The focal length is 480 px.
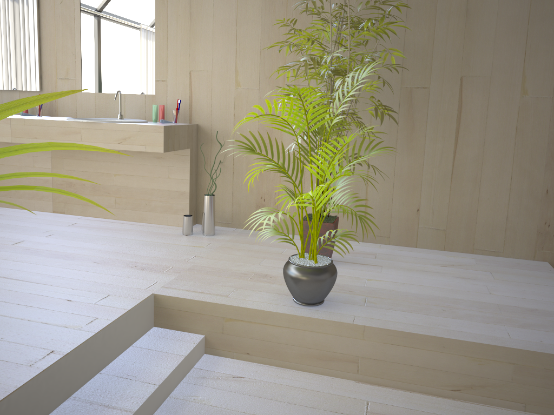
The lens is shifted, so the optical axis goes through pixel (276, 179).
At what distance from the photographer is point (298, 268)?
2190mm

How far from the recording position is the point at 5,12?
3.90m

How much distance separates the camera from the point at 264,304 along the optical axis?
2.25m

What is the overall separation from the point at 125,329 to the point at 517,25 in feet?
9.27

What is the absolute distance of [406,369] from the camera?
2.05 m

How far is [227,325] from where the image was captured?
7.36 ft

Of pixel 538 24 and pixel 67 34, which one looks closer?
pixel 538 24

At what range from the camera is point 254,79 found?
3.45 m

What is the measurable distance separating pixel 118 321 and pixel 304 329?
806mm

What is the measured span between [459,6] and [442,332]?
6.77 ft

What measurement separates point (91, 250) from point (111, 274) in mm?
477

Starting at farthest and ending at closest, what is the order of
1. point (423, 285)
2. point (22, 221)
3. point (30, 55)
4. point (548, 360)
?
point (30, 55) → point (22, 221) → point (423, 285) → point (548, 360)

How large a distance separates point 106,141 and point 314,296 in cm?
185

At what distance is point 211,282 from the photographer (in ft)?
8.19

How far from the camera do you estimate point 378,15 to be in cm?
317

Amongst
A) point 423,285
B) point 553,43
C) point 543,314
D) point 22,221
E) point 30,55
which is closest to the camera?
point 543,314

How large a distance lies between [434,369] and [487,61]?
1.97 meters

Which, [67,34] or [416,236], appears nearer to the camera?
[416,236]

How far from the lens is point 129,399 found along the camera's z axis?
177 centimetres

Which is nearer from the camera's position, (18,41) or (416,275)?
(416,275)

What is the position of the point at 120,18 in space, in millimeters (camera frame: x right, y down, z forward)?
(-1200, -1228, 3669)

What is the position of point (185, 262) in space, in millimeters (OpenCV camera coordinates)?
(-537, 490, 2805)

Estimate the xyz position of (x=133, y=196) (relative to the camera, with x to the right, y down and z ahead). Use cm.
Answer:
(-110, 14, 368)
